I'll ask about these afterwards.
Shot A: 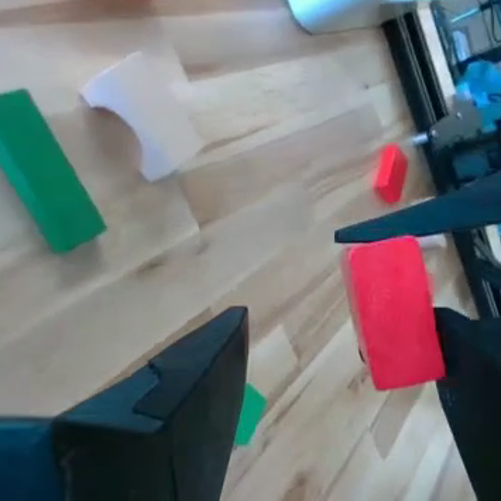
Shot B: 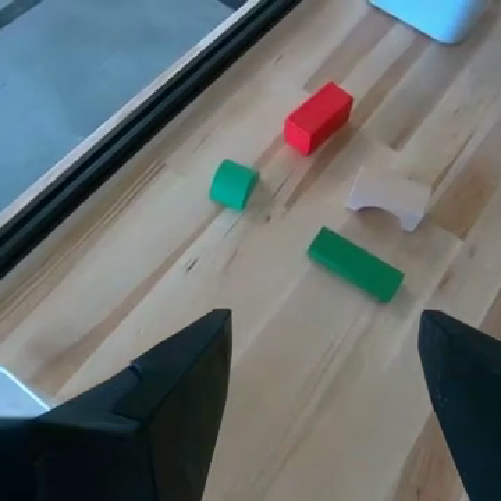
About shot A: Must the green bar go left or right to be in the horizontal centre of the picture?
right

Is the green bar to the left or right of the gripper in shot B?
right

